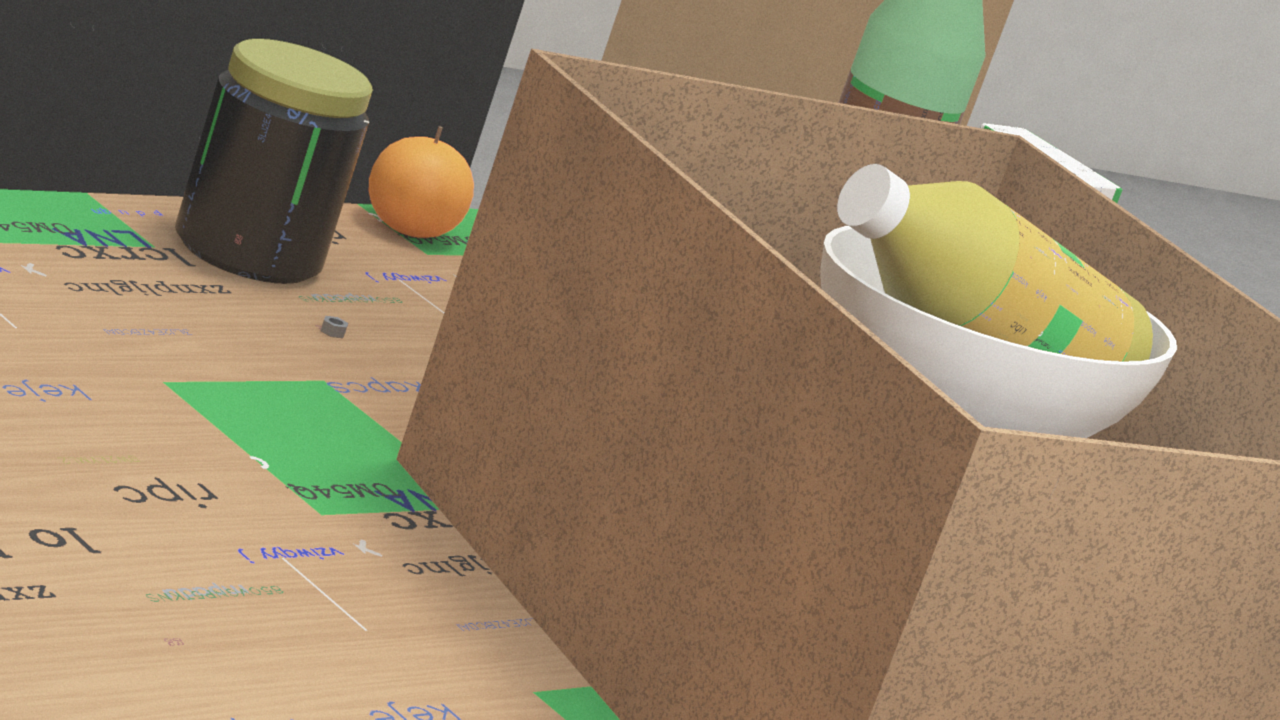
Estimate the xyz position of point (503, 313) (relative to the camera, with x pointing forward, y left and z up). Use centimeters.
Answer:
(155.2, 6.5, 2.2)

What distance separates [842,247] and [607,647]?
22.8cm

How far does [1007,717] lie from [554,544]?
10.28 inches

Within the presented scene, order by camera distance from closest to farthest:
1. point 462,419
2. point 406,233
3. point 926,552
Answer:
point 926,552 → point 462,419 → point 406,233

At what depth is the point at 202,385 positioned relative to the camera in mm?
1632

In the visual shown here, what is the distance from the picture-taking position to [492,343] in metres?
1.557

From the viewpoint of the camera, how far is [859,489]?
1304mm

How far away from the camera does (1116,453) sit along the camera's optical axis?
1.282 metres

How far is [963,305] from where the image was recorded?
144.7 centimetres

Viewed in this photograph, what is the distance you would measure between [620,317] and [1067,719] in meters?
0.278

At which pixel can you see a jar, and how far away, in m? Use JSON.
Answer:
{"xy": [274, 162], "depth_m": 1.767}

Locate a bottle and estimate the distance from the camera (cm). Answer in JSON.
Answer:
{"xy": [990, 269], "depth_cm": 144.1}

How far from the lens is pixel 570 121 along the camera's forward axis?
4.981ft

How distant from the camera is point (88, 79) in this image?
2157mm

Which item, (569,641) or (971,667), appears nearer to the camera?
(971,667)

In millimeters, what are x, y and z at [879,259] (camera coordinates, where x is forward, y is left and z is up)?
(1452, -106, 44)

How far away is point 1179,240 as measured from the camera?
5898mm

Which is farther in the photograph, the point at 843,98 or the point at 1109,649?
the point at 843,98

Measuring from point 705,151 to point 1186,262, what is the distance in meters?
0.241
